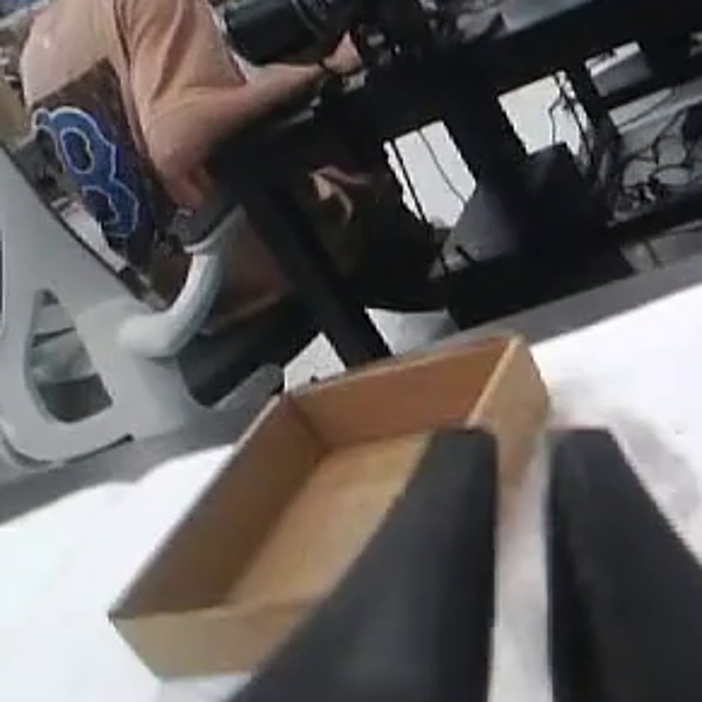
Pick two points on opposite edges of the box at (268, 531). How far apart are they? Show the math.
Physical size ≈ 20.4 cm
Edge pixels: (121, 631), (529, 355)
Apparent size = √((529 - 121)² + (631 - 355)²) = 493 px
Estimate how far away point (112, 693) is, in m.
0.525
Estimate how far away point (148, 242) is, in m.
1.848
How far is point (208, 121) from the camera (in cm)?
159.6
